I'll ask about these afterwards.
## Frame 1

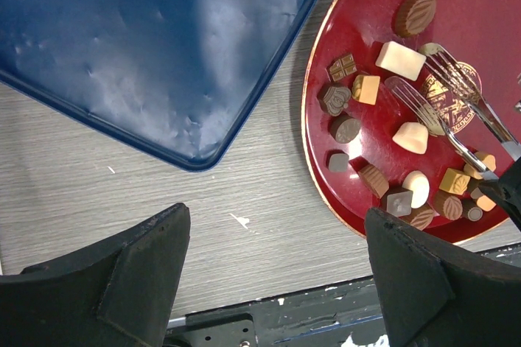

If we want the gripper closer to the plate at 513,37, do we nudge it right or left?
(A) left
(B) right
(B)

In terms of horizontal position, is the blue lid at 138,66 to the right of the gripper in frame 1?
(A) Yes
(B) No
(B)

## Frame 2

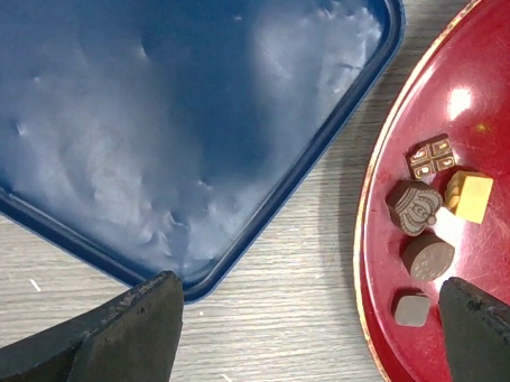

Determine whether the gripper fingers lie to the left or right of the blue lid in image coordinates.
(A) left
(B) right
(B)

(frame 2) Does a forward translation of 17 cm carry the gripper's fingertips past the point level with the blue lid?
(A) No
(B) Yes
(B)

